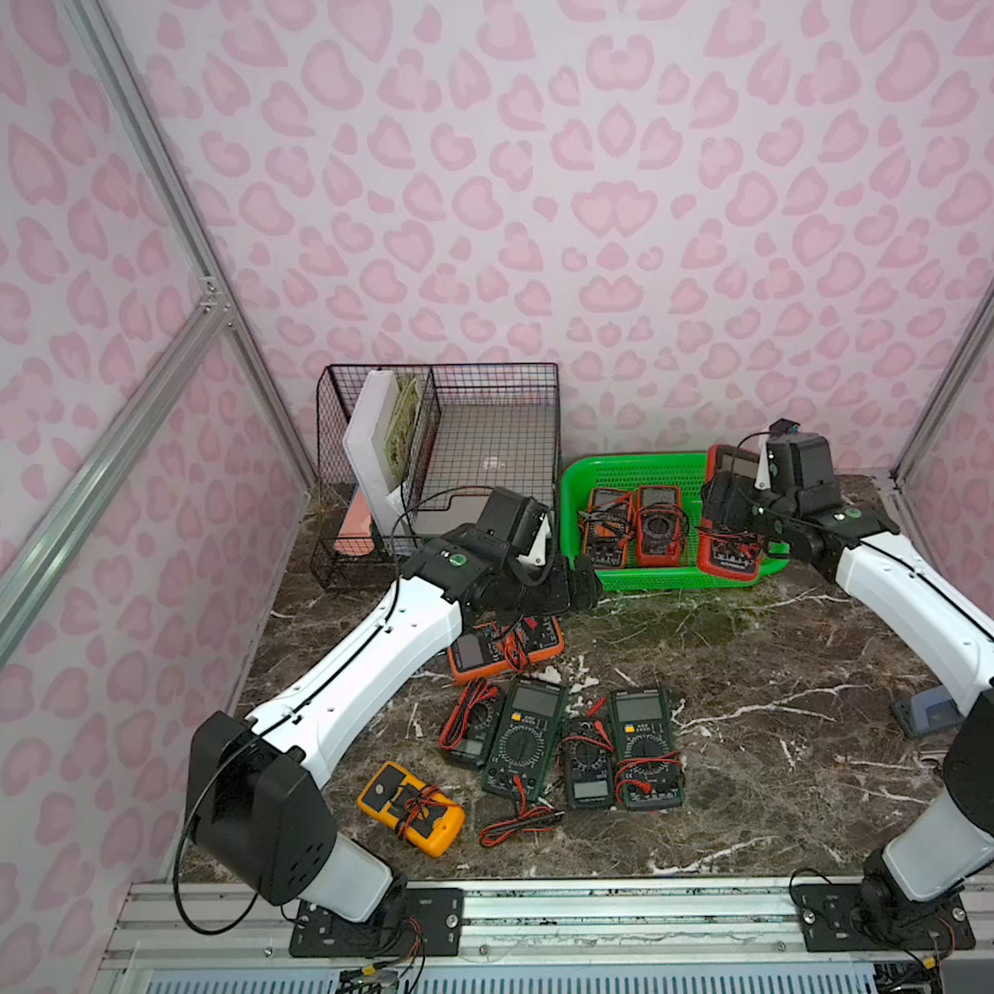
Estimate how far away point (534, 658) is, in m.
0.947
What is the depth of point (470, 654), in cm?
94.4
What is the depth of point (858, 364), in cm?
107.9
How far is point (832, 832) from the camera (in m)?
0.815
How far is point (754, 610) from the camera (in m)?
1.037
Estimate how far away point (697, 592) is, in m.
1.057
